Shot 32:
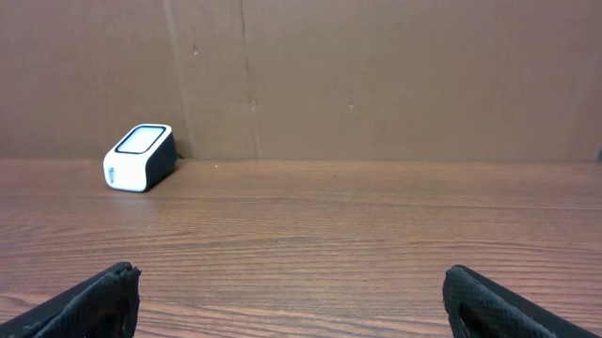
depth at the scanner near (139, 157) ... 52.7 cm.
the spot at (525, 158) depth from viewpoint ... 59.8 cm.
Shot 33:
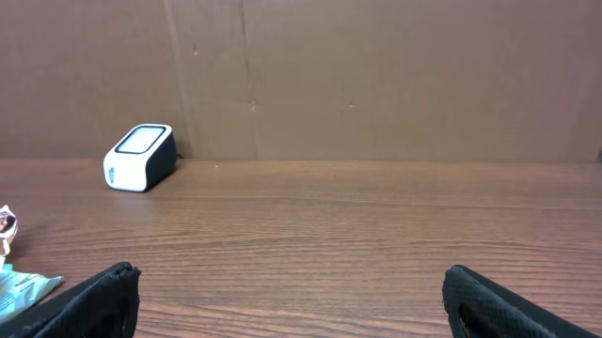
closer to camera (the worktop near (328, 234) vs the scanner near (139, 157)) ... The worktop.
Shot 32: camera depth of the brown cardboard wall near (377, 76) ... 56.1 cm.
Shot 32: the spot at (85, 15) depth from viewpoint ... 57.0 cm.
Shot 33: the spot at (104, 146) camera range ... 69.5 cm.
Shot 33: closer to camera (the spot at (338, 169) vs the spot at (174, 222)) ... The spot at (174, 222).
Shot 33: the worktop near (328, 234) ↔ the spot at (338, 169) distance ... 20.5 cm.
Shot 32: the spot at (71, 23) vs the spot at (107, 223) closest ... The spot at (107, 223).
